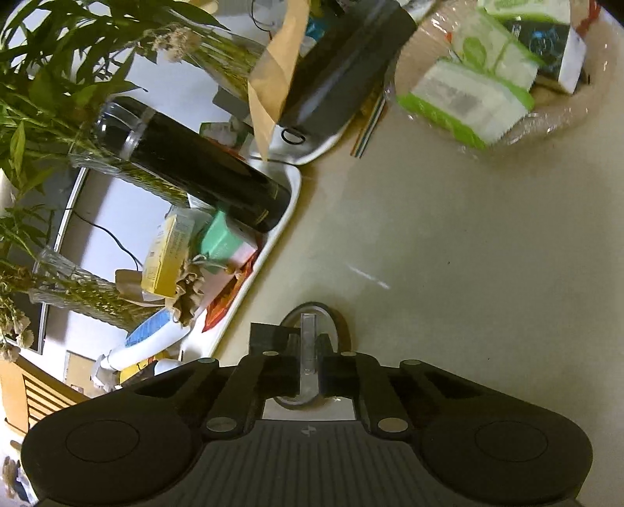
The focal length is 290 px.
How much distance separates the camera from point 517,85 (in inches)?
4.61

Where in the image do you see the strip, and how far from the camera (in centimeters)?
(307,332), 11.5 centimeters

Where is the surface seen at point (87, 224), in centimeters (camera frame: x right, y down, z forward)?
(-76.3, -16.2, 78.7)

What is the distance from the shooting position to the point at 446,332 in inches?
5.95

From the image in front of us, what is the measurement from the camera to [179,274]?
0.30 meters

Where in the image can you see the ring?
(312, 310)

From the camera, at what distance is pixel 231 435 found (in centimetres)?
5.2

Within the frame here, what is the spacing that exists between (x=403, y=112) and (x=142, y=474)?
31.1 cm

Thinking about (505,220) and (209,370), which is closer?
(209,370)

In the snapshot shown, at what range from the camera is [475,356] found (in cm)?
13.3

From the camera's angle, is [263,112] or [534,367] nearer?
[534,367]

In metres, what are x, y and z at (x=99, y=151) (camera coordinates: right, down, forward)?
(-0.300, -0.171, 0.314)

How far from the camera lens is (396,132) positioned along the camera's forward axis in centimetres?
24.5

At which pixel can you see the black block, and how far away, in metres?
(269, 337), 0.191 metres

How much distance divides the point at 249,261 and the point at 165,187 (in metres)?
0.20

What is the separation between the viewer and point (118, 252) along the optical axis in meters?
0.89

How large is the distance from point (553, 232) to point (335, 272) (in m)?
0.17

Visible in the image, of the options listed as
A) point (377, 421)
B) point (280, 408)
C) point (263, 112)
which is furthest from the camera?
point (263, 112)

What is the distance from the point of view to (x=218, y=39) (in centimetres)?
32.4

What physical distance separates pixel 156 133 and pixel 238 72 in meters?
0.24
